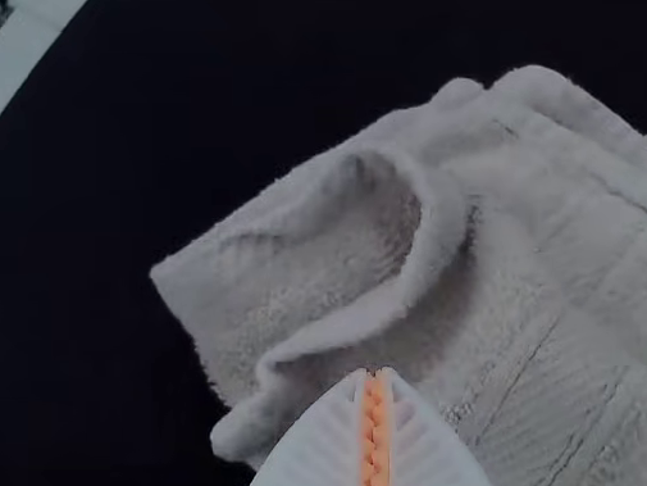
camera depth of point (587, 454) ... 6 in.
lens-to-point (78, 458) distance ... 10 in.
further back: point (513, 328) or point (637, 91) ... Point (637, 91).
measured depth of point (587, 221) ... 7 in.
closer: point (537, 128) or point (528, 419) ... Point (528, 419).
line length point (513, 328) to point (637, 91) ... 4 in.
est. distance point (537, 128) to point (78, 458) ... 8 in.
